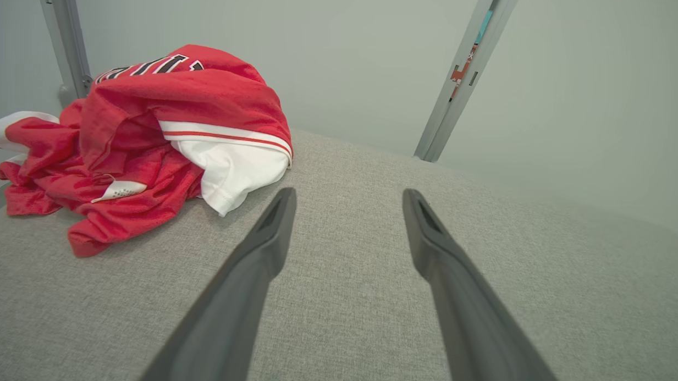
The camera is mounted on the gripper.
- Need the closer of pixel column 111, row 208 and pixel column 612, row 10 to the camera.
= pixel column 111, row 208
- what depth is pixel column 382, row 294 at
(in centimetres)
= 22.8
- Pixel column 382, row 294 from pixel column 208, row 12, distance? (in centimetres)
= 74.8
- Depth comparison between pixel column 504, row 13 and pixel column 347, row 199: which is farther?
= pixel column 504, row 13
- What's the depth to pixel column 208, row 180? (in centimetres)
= 24.4
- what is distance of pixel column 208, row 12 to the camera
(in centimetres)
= 63.1
